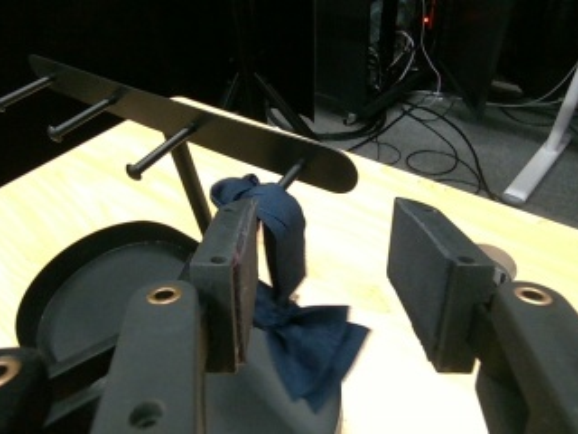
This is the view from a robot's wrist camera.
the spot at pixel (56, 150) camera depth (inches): 34.3
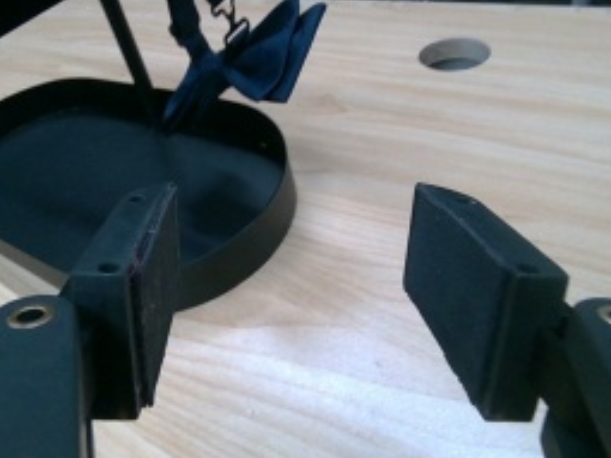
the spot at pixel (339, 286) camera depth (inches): 10.1
